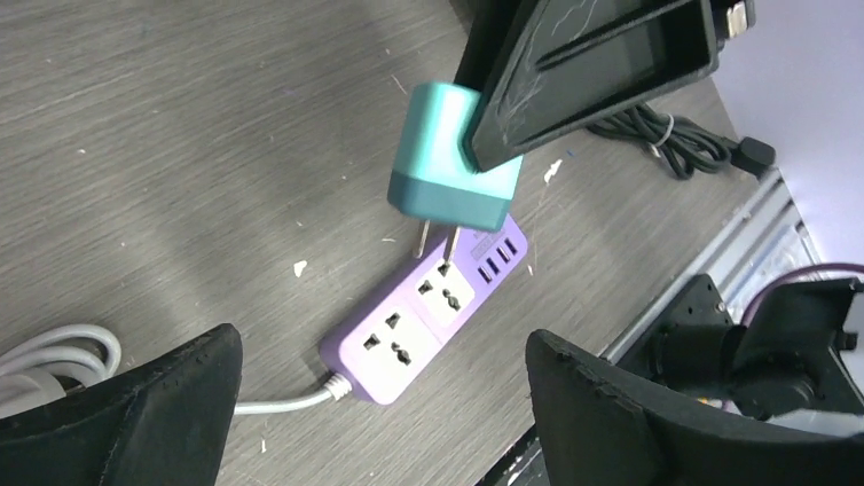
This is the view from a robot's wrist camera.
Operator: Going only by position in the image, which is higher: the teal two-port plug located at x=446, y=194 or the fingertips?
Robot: The teal two-port plug located at x=446, y=194.
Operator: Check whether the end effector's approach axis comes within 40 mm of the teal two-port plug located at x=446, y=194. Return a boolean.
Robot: True
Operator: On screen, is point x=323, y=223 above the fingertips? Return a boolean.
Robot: True.
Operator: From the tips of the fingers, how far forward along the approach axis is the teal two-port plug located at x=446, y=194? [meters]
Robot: Approximately 0.048 m.
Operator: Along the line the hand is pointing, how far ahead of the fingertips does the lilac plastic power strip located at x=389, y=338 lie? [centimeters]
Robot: Approximately 7.8 cm.
